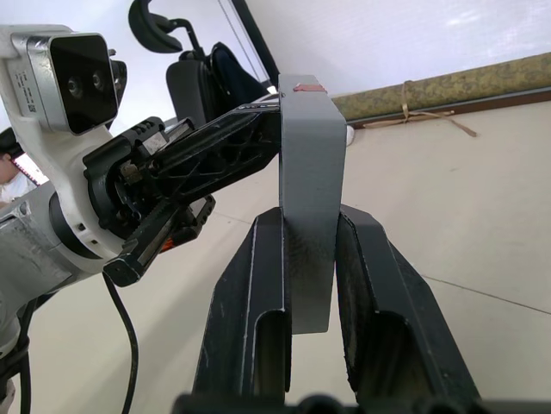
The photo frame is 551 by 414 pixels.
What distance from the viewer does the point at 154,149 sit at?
0.16 metres

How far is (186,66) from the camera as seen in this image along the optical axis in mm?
857

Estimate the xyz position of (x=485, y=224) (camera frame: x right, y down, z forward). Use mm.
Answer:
(192, 18, 307)

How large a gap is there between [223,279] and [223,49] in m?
0.95

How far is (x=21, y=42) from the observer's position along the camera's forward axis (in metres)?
0.13

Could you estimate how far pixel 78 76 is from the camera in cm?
14.1

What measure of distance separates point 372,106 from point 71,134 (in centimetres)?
51.5

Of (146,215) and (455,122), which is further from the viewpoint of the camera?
(455,122)

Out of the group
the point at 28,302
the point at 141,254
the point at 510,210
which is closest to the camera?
the point at 141,254

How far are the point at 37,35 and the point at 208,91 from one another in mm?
779

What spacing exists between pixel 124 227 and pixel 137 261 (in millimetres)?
43

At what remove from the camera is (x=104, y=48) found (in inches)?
6.05

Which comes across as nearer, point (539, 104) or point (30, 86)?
point (30, 86)

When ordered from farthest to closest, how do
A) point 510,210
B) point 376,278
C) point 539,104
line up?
point 539,104, point 510,210, point 376,278

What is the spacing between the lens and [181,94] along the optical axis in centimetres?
87.5

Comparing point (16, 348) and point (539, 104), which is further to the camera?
point (539, 104)

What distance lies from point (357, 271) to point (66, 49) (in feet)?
0.46

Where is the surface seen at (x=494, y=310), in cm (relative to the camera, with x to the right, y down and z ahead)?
(16.1, 7.7, 24.6)

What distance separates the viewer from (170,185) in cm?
14.9

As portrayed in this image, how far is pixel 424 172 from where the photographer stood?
0.41 m

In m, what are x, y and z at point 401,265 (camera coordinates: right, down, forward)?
(0.026, 0.012, 0.070)

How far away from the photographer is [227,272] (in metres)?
0.07

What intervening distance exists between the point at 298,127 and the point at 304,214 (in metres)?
0.02
